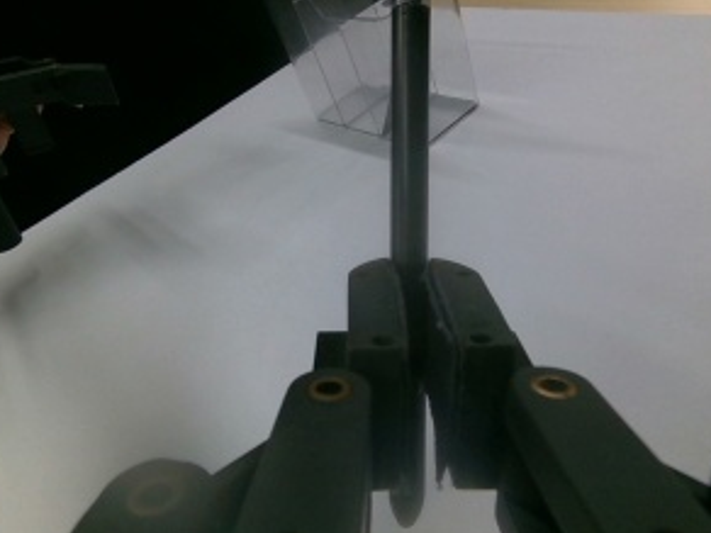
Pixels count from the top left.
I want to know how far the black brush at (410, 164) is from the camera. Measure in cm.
8.4 cm
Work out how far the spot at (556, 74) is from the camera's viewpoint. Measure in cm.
34.5 cm
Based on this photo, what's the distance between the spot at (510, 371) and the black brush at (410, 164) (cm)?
3.5 cm
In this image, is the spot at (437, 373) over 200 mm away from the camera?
No
